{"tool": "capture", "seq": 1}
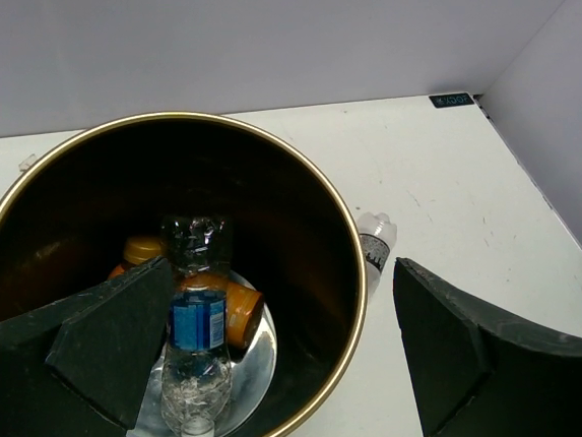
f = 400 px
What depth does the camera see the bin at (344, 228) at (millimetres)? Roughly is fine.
The distance between the lens and the bin at (344, 228) is 272 mm.
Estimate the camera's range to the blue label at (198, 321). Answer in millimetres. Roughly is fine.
The blue label at (198, 321) appears at a camera distance of 354 mm.
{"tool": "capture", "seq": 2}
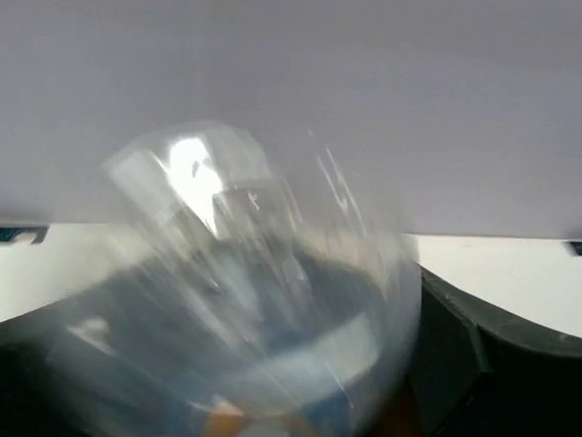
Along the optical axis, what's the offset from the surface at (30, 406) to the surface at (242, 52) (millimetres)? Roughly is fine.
The offset in depth of the surface at (242, 52) relative to the surface at (30, 406) is 344 mm.
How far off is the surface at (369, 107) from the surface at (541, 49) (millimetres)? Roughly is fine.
Measured in 3D, the distance from the surface at (541, 49) to the surface at (369, 107) is 198 mm.
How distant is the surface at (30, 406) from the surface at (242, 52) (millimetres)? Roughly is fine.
The vector from the surface at (242, 52) to the surface at (30, 406) has a length of 403 mm.
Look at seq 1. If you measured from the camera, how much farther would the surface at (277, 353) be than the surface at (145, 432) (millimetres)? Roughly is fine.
The camera's distance to the surface at (277, 353) is greater than its distance to the surface at (145, 432) by 67 mm.
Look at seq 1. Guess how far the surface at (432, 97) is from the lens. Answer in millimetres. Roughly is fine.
By my estimate, the surface at (432, 97) is 810 mm from the camera.
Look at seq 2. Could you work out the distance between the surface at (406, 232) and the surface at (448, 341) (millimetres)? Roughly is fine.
The surface at (406, 232) and the surface at (448, 341) are 583 mm apart.
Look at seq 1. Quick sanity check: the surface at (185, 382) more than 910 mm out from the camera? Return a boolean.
False
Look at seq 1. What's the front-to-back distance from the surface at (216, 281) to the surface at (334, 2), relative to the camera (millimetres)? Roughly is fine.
Taking the surface at (216, 281) as the reference, the surface at (334, 2) is farther away by 181 mm.
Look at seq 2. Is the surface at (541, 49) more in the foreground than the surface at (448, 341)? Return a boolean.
False
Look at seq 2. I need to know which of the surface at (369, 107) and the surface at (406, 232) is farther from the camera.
Between the surface at (369, 107) and the surface at (406, 232), the greater distance from the camera belongs to the surface at (406, 232).
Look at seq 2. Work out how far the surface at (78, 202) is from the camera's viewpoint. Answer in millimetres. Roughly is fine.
Seen from the camera, the surface at (78, 202) lies at a depth of 558 mm.
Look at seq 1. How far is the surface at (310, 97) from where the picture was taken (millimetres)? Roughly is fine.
The depth at the surface at (310, 97) is 693 mm.
